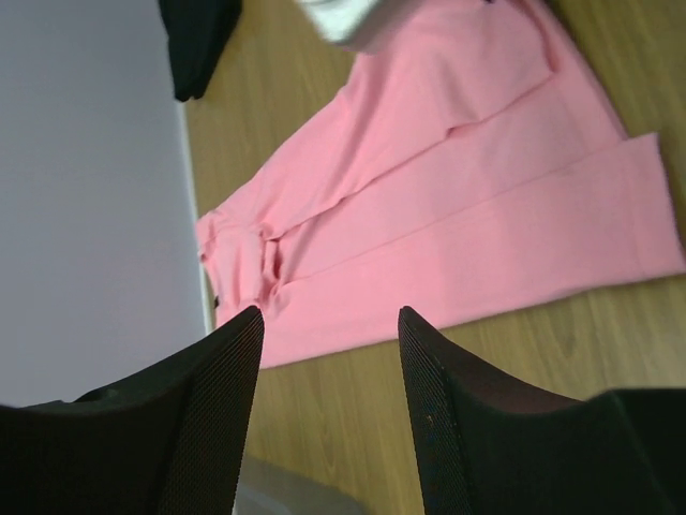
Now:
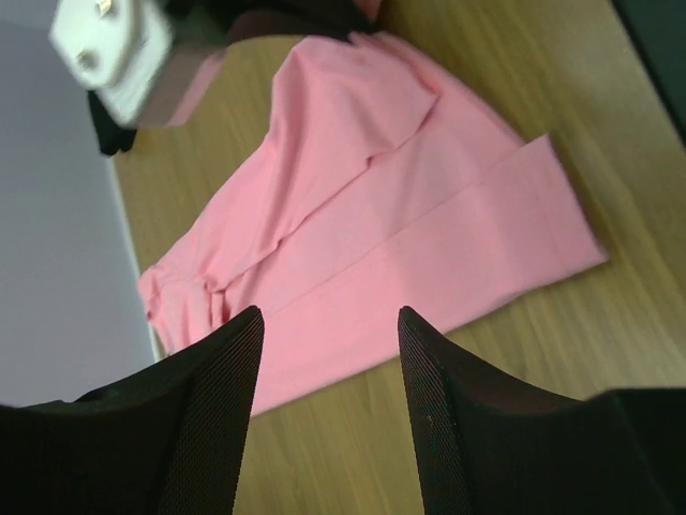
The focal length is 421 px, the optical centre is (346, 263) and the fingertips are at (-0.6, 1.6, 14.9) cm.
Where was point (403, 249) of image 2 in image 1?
[470, 225]
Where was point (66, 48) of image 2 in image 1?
out of view
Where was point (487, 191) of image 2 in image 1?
[572, 181]
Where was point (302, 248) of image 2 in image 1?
[364, 209]
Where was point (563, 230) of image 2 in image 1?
[647, 231]
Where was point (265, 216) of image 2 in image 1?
[330, 171]
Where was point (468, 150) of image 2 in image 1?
[562, 134]
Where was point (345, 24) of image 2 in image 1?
out of view
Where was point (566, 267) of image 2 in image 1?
[643, 271]
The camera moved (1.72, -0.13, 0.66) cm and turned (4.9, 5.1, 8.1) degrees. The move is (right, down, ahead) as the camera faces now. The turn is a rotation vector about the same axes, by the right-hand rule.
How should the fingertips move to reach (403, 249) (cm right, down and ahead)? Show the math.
Same point in image 1: (470, 225)
Lens distortion: small
With the camera's turn undone = (470, 225) rotated by (-4.9, -5.1, -8.1) degrees = (426, 247)
Parallax in x = 426 - 403 = 23 px
Pixels from centre = 426 - 346 = 80 px
Depth = (focal length * move right - pixels from centre * move ahead) / parallax = (421 * 1.72 - 80 * 0.66) / 23 = (724.12 - 52.8) / 23 = 671.32 / 23 = 29.2 cm
Right of the camera = (x - centre x) * depth / focal length = (403 - 346) * 29.2 / 421 = 4.0 cm
Down from the camera = (y - centre y) * depth / focal length = (249 - 263) * 29.2 / 421 = -1.0 cm
From the fingertips = (right, down, depth) - fingertips = (4.0, -1.0, 29.2) - (-0.6, 1.6, 14.9) = (4.6, -2.6, 14.3) cm
Between the fingers? no
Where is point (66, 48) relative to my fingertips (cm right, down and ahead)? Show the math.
Same point in image 1: out of view, so can't triangulate
Depth ≈ 13.8 cm
Right of the camera = (x - centre x) * depth / focal length = (66 - 346) * 13.8 / 421 = -9.2 cm
Down from the camera = (y - centre y) * depth / focal length = (48 - 263) * 13.8 / 421 = -7.0 cm
From the fingertips = (right, down, depth) - fingertips = (-9.2, -7.0, 13.8) - (-0.6, 1.6, 14.9) = (-8.6, -8.6, -1.1) cm
Between the fingers? no
